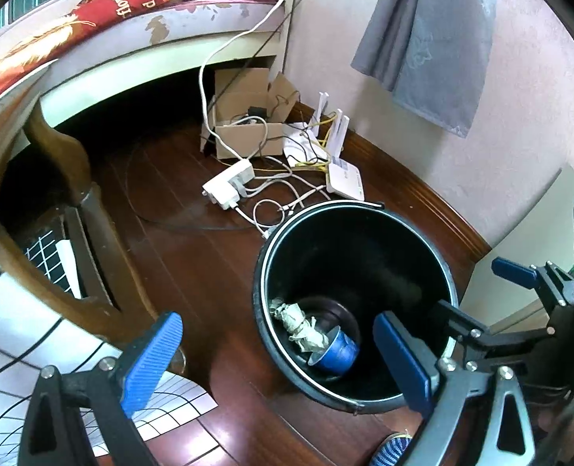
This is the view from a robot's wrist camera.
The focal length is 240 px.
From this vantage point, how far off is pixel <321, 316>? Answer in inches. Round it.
~17 inches
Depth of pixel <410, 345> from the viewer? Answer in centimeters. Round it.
~8 centimeters
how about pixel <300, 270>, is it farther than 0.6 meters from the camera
No
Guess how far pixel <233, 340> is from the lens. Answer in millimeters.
~404 millimeters
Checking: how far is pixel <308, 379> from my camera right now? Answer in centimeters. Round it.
~17 centimeters
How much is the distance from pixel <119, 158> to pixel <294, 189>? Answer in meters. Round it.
~0.60 meters
